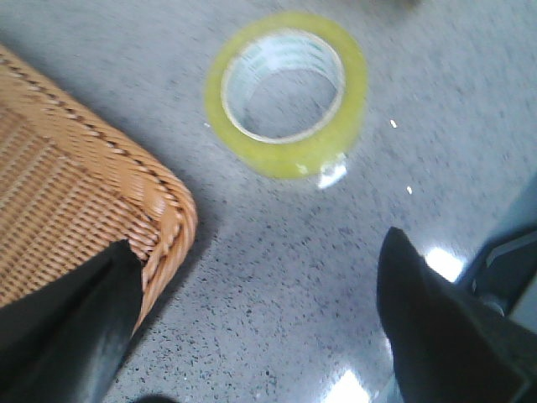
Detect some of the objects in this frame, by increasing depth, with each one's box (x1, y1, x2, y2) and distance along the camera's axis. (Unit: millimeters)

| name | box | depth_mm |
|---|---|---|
| clear yellow tape roll | [206, 12, 367, 178] | 291 |
| brown wicker basket | [0, 44, 197, 327] | 327 |

